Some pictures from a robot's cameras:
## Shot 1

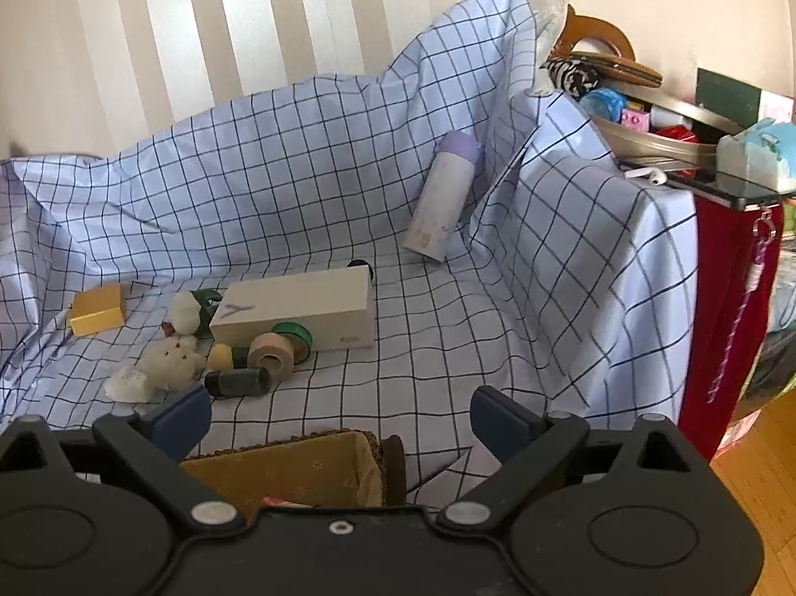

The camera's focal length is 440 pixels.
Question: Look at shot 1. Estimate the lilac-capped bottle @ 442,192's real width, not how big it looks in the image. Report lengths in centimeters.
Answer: 6.0

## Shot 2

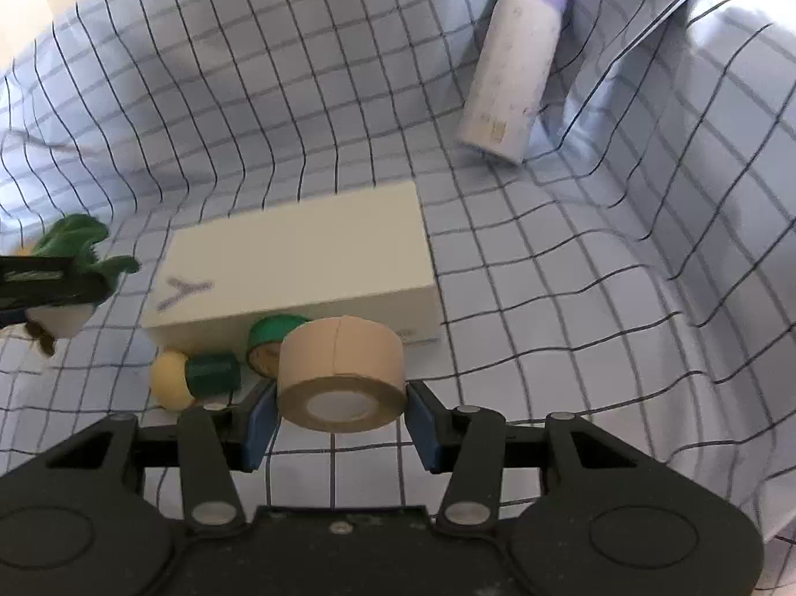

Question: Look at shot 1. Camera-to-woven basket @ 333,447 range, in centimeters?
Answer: 33.8

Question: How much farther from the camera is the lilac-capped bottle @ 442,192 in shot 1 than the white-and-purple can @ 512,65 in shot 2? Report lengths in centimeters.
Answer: 27.0

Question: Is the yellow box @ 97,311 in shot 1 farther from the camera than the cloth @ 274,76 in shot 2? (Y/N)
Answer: Y

